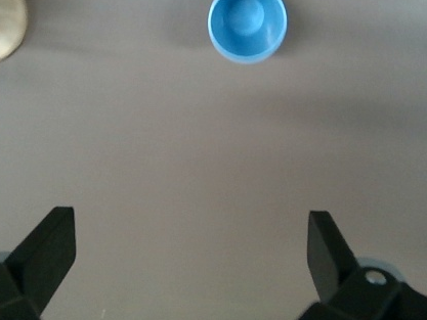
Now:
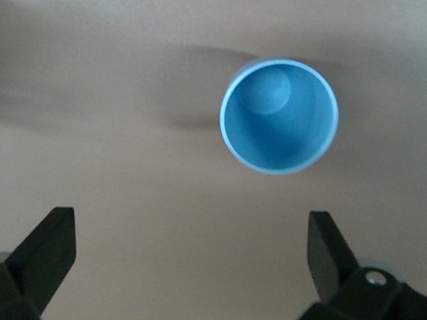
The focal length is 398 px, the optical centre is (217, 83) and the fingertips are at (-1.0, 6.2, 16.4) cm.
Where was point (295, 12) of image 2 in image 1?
out of view
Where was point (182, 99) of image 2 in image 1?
[184, 24]
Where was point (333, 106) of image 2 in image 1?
[284, 13]
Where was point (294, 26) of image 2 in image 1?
out of view
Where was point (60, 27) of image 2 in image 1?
out of view
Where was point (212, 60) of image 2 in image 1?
out of view
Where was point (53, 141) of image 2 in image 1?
[91, 62]
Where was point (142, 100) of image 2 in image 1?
[154, 27]
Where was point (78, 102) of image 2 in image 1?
[108, 32]
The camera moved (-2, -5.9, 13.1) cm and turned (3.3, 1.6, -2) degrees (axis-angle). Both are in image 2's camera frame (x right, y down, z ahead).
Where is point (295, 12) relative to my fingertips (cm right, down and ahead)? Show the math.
In image 1: out of view, so can't triangulate
Depth ≈ 34.6 cm
Right of the camera = (x - centre x) × depth / focal length = (295 - 217) × 34.6 / 398 = 6.8 cm
Down from the camera = (y - centre y) × depth / focal length = (12 - 83) × 34.6 / 398 = -6.2 cm
From the fingertips = (right, down, depth) - fingertips = (6.8, -6.2, 34.6) - (-1.0, 6.2, 16.4) = (7.8, -12.4, 18.2) cm
Between the fingers? no
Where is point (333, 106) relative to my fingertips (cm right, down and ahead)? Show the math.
In image 1: (284, 13)
Lens distortion: small
With the camera's turn undone = (284, 13) rotated by (-3.3, -1.6, 2) degrees = (274, 39)
Parallax in y = 39 - 106 = -67 px
Pixels from centre = 39 - 83 = -44 px
Depth = (focal length × move down - pixels from centre × move ahead) / parallax = (398 × (-5.9) - (-44) × 13.1) / (-67) = (-2348.2 - (-576.4)) / (-67) = -1771.8 / (-67) = 26.4 cm
Right of the camera = (x - centre x) × depth / focal length = (333 - 217) × 26.4 / 398 = 7.7 cm
Down from the camera = (y - centre y) × depth / focal length = (106 - 83) × 26.4 / 398 = 1.5 cm
From the fingertips = (right, down, depth) - fingertips = (7.7, 1.5, 26.4) - (-1.0, 6.2, 16.4) = (8.7, -4.7, 10.0) cm
Between the fingers? no
